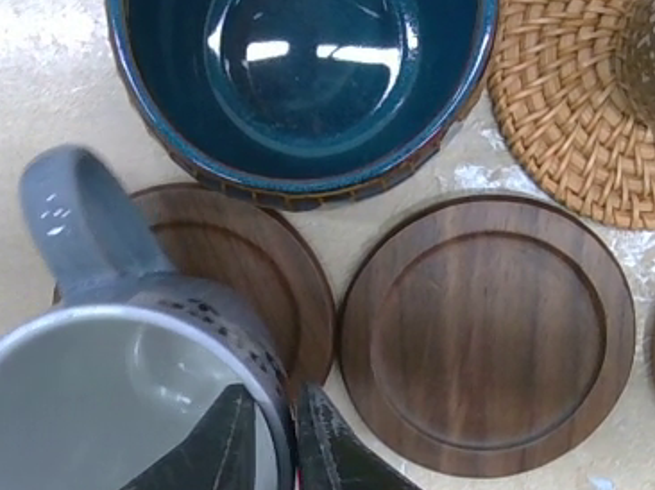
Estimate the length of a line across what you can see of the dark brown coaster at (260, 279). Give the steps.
Real size ≈ 7.0 cm
Edge pixels: (176, 183), (332, 353)
Size in the image = √((332 − 176)² + (353 − 183)²) = 231 px
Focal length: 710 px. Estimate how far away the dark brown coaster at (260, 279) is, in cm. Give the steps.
Distance = focal length × real size ÷ size in the image = 710 × 7.0 ÷ 231 = 21.5 cm
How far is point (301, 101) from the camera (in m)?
0.198
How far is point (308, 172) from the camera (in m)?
0.145
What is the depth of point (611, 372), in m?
0.213
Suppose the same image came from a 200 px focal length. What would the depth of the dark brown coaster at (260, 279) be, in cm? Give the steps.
Distance = focal length × real size ÷ size in the image = 200 × 7.0 ÷ 231 = 6.1 cm
